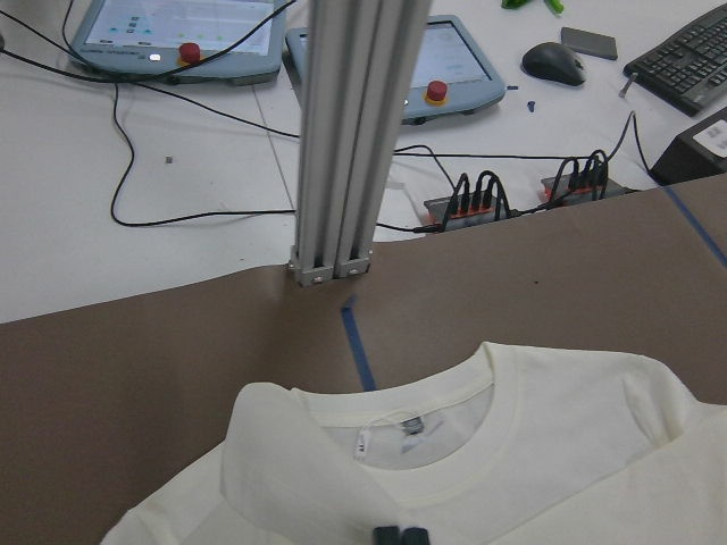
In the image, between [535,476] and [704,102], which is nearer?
[535,476]

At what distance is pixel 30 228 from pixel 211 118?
273 mm

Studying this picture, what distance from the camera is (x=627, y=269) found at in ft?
1.715

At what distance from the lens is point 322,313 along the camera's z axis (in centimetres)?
45.5

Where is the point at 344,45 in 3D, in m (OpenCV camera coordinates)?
(-0.011, -0.128, 0.293)

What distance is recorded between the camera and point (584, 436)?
0.418 m

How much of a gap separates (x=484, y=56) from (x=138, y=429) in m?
0.740

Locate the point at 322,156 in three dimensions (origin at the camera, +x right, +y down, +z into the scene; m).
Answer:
(-0.028, -0.079, 0.347)

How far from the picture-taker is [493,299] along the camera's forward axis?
0.485m

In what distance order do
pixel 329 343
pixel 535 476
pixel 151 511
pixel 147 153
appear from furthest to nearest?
pixel 147 153 > pixel 329 343 > pixel 535 476 > pixel 151 511

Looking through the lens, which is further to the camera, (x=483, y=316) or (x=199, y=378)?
(x=483, y=316)

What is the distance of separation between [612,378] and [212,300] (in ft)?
1.136

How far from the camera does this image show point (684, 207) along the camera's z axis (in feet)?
1.914

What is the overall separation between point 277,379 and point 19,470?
0.184 meters

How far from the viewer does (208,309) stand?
1.461 ft

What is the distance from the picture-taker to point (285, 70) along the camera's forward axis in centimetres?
81.4

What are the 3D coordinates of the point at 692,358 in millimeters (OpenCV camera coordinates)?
(294, 74, 472)

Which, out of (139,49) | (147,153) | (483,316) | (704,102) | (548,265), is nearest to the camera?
(483,316)

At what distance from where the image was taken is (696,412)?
1.387 feet

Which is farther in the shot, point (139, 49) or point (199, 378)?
point (139, 49)

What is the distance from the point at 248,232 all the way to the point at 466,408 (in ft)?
1.134

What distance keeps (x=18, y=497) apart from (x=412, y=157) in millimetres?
581

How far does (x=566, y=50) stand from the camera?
88.2 centimetres
